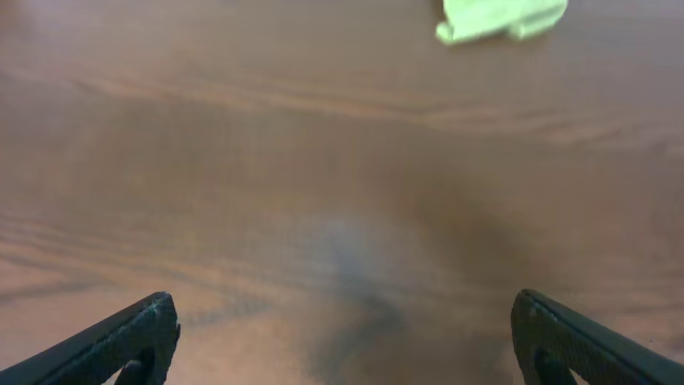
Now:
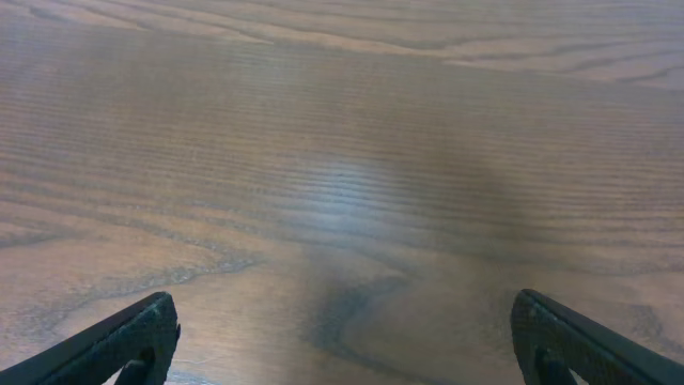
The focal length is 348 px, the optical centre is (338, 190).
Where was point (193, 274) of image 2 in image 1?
[212, 317]
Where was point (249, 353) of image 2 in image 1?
out of view
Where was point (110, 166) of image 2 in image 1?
[138, 221]
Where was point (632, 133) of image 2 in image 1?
[591, 186]
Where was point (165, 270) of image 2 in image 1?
[186, 313]
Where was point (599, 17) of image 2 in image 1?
[561, 83]
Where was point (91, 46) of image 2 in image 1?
[122, 114]
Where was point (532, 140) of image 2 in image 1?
[505, 194]
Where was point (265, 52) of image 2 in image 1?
[272, 118]
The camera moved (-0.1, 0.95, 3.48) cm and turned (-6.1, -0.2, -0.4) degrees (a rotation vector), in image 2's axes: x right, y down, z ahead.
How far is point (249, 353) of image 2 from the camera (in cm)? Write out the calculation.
In image 1: out of view, so can't triangulate
Depth ≈ 16.6 cm
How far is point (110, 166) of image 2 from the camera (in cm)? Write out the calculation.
In image 1: (138, 221)
Lens distortion: small
With the camera's turn undone = (138, 221) rotated by (6.1, 0.2, 0.4) degrees = (140, 182)
Disparity in x = 140 - 110 = 30 px
Pixels from centre = 140 - 338 = -198 px
Depth = (focal length × move right - pixels from centre × move ahead) / disparity = (348 × (-0.1) - (-198) × 3.48) / 30 = (-34.8 - (-689.04)) / 30 = 654.24 / 30 = 21.8 cm
